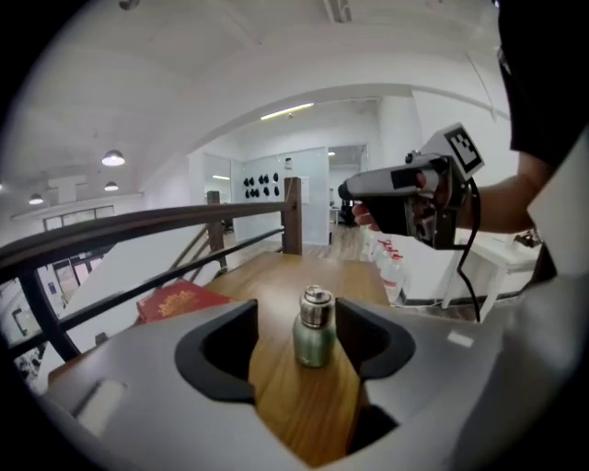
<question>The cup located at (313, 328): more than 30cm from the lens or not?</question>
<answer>No</answer>
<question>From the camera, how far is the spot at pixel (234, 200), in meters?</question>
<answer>Close to 3.579m.</answer>
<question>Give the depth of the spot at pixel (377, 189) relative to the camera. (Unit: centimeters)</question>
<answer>Maybe 12.1cm.</answer>
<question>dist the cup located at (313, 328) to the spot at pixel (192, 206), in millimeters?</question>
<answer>Roughly 553mm.</answer>
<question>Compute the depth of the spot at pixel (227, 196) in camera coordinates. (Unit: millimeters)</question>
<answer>That's 3549mm.</answer>
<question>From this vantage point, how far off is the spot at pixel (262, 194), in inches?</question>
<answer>143.9in from the camera.</answer>
